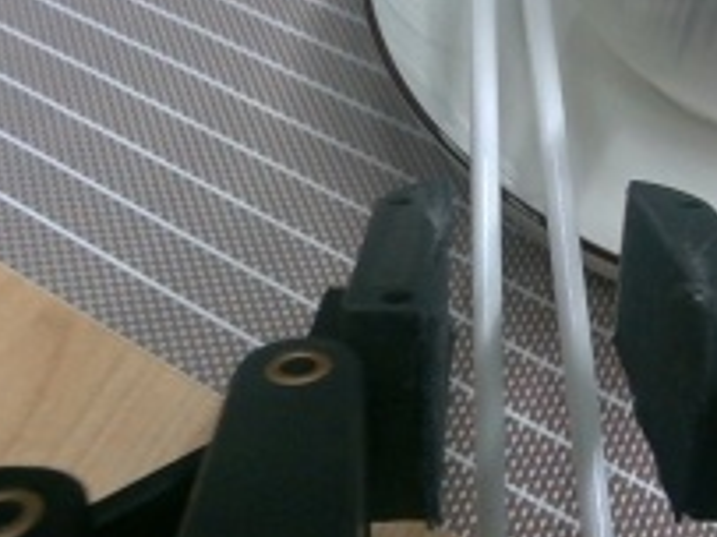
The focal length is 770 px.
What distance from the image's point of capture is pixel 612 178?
0.17m

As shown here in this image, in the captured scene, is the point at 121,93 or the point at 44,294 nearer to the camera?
the point at 44,294

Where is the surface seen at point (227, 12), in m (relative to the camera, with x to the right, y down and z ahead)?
(-0.034, -0.068, 0.207)

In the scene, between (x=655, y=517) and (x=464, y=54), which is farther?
(x=464, y=54)

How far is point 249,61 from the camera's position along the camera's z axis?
0.649ft

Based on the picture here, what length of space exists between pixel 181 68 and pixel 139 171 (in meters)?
0.03

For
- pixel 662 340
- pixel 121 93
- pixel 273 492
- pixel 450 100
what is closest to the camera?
pixel 273 492

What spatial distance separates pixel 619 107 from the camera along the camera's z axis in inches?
6.85

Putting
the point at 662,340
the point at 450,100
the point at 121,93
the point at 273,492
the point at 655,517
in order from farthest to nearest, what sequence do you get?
the point at 121,93 > the point at 450,100 > the point at 655,517 > the point at 662,340 > the point at 273,492

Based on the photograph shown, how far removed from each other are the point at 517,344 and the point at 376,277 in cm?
8.2

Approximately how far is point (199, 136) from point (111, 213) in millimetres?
27

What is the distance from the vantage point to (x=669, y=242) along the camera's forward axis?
3.20 inches

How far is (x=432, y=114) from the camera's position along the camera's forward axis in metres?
0.14

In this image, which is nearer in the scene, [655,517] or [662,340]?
[662,340]

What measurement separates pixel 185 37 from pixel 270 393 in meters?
0.15

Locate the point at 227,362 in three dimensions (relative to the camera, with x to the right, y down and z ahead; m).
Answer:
(-0.025, 0.018, 0.158)

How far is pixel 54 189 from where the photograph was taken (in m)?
0.18

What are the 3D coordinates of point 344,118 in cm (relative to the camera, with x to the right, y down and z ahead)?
(-0.3, -3.7, 18.7)

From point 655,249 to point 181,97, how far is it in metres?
0.14

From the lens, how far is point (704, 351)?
0.07m

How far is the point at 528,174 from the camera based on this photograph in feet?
0.52

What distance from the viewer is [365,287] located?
0.08m

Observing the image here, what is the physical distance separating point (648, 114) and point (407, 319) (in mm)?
123
